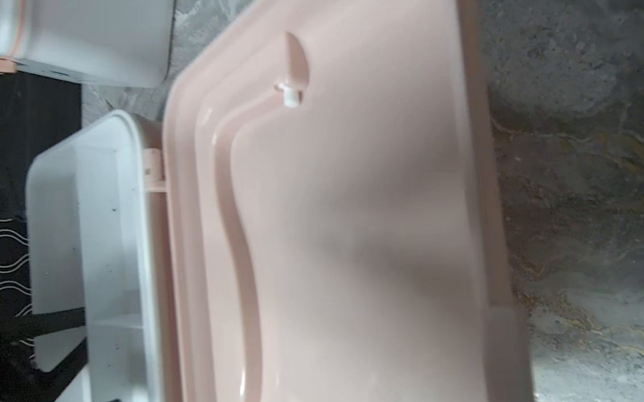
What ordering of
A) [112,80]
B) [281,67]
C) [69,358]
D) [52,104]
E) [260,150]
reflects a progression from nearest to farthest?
[281,67]
[260,150]
[69,358]
[112,80]
[52,104]

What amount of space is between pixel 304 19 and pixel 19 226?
0.749 meters

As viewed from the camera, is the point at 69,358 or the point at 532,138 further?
the point at 69,358

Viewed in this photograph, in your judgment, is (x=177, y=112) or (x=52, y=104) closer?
(x=177, y=112)

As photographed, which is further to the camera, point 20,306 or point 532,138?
point 20,306

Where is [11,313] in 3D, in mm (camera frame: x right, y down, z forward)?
(-517, 176, 646)

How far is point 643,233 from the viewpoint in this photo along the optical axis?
6.89 inches

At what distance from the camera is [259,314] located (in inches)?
7.04

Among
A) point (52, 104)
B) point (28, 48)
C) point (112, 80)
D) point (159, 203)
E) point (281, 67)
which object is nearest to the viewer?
point (281, 67)

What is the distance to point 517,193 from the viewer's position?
8.17 inches

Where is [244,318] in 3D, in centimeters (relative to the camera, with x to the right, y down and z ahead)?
(-3.6, 5.1, 17.8)

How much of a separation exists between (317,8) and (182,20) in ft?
1.039

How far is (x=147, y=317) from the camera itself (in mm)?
191

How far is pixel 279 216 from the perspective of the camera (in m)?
0.168

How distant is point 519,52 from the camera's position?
20.9 cm

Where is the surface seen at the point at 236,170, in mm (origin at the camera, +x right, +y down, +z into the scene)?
(-41, -14, 186)

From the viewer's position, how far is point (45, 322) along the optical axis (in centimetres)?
26.1

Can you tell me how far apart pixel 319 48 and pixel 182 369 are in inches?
5.77

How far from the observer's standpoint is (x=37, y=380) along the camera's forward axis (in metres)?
0.247

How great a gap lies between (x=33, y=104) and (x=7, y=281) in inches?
12.85

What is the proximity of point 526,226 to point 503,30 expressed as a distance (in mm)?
102

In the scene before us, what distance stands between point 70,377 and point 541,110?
0.333 meters

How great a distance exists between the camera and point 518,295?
20.5 cm
